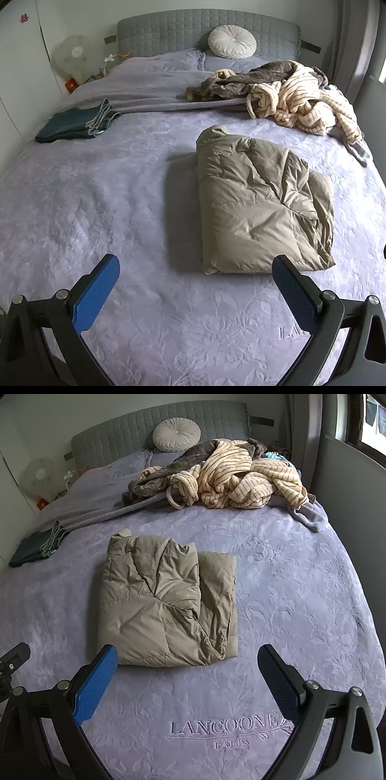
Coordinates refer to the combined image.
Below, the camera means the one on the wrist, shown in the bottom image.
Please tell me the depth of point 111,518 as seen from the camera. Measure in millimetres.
687 mm.
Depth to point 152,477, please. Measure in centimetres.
Point 152,477 sits about 57.2 cm away.
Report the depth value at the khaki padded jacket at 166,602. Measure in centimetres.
It's roughly 30.8 cm from the lens.
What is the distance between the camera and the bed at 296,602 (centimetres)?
37.4 cm or so.
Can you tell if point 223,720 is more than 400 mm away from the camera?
nope
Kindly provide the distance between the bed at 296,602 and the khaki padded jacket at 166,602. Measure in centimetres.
29.4 cm
